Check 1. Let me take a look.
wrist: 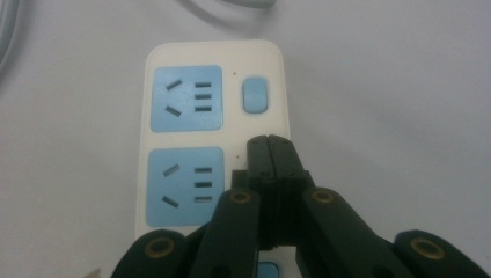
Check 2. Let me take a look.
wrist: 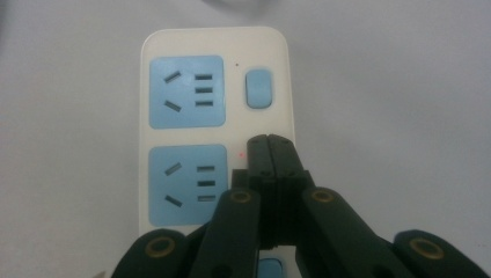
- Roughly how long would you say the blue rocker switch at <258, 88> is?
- around 19 millimeters
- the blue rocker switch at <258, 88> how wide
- around 12 millimeters
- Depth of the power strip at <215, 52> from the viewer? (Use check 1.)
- around 128 millimeters
